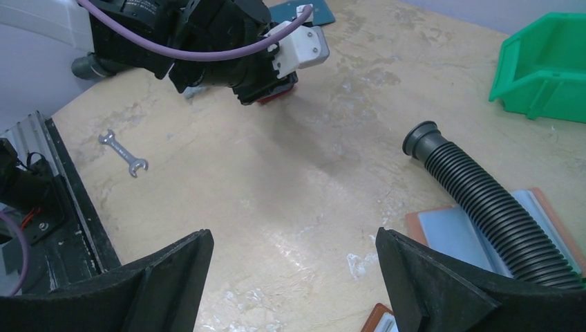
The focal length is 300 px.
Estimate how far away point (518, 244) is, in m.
0.280
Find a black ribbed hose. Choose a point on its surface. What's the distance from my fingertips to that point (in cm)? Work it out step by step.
Where the fingertips would meet: at (293, 243), depth ~ 14.6 cm
Black ribbed hose: at (530, 254), depth ~ 27.2 cm
Forward = object depth - fingertip depth = 27.2 - 14.6 = 12.6 cm
Right of the fingertips ~ 21.5 cm
Down from the fingertips ~ 4.2 cm
Straight-line distance = sqrt(forward**2 + right**2 + down**2) = sqrt(12.6**2 + 21.5**2 + 4.2**2) = 25.3 cm
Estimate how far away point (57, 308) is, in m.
0.053
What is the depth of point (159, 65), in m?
0.310
